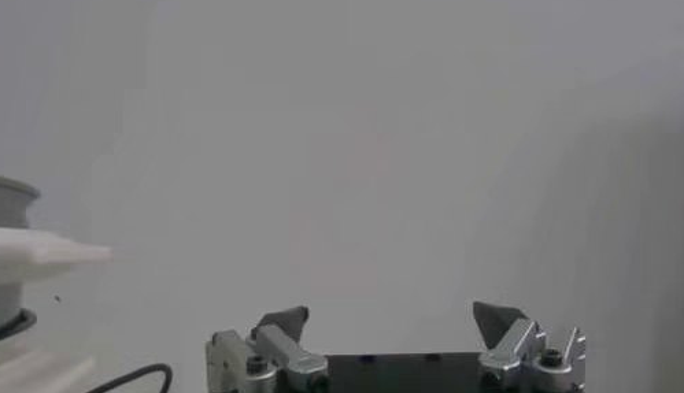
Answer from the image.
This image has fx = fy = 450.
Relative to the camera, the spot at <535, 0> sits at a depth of 54.6 cm.
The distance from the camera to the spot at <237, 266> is 49.2 cm.
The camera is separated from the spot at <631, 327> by 51.2 cm.
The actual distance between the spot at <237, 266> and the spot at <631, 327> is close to 47.0 cm.
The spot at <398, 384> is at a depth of 14.5 cm.
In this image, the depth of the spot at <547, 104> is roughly 53.5 cm.
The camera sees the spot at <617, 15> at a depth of 55.5 cm.
